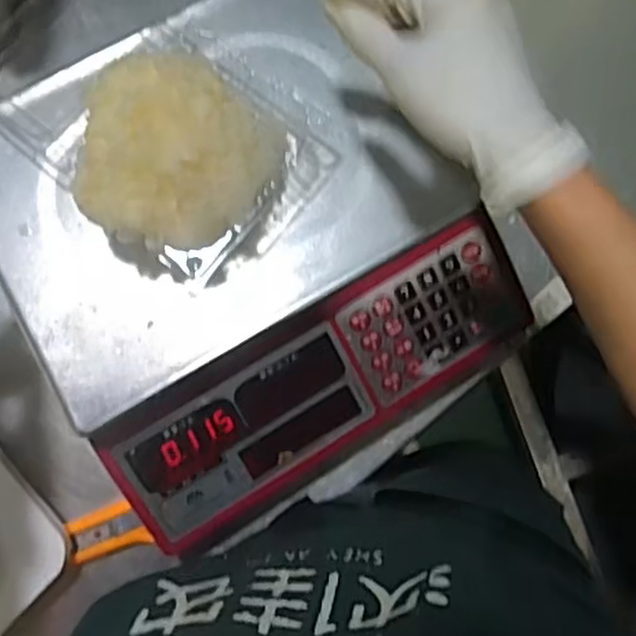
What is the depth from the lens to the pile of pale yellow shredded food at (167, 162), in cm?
42.7
